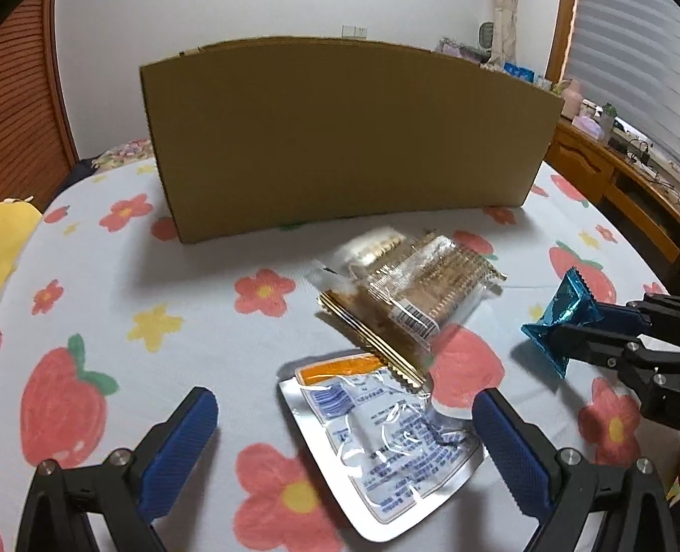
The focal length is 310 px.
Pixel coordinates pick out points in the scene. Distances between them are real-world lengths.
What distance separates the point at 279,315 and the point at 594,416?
189mm

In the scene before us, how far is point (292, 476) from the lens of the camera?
10.1 centimetres

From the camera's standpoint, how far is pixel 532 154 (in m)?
0.218

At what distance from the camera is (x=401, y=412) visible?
106mm

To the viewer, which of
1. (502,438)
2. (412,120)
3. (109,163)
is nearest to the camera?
(502,438)

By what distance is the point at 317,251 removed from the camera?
194mm

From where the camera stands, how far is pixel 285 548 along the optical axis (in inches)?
3.10

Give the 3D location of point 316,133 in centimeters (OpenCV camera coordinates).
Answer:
(-1.4, -8.2, 16.5)

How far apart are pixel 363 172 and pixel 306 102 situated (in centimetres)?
6.4

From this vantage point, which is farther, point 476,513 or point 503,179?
point 503,179

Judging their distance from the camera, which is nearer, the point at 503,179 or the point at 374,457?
the point at 374,457

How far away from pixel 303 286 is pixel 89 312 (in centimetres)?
14.0

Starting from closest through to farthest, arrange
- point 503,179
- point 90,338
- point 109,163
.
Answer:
1. point 90,338
2. point 503,179
3. point 109,163

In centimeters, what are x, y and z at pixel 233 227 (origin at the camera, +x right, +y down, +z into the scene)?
(-7.1, -3.3, 19.6)

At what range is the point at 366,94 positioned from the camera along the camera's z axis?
15.3 centimetres

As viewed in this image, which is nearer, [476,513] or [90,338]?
[476,513]

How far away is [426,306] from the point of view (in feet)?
0.453

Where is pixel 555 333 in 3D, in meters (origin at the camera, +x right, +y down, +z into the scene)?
(0.111, 0.027, 0.129)

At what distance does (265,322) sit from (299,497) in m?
0.086

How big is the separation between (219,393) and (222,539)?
2.56 inches

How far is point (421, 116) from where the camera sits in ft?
0.563

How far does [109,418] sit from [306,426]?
0.097 m

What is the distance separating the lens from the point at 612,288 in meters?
0.198
